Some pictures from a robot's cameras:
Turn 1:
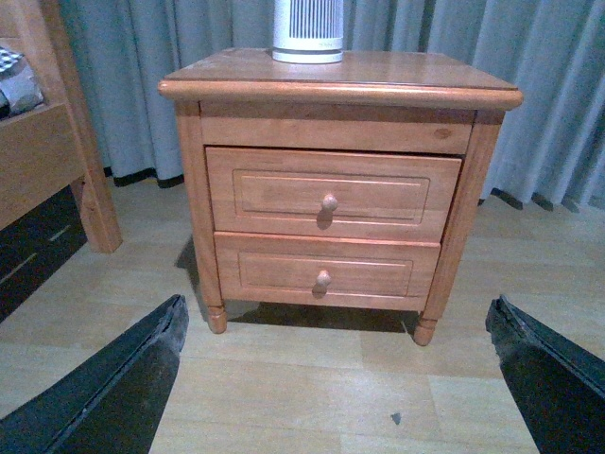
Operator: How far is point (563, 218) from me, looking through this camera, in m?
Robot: 1.168
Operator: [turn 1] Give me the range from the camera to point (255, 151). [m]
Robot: 0.526
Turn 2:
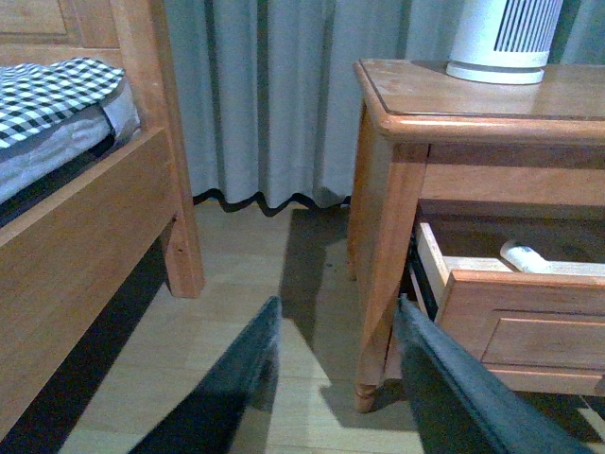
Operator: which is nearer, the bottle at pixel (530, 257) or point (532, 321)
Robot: point (532, 321)
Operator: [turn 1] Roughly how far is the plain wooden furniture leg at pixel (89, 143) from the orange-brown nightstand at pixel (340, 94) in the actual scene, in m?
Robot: 0.624
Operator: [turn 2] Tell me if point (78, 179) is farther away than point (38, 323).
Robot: Yes.
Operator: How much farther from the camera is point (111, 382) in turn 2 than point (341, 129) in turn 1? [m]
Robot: 0.138
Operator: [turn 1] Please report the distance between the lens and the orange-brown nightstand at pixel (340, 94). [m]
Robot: 0.468
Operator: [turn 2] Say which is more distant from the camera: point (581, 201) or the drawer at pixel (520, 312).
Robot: point (581, 201)
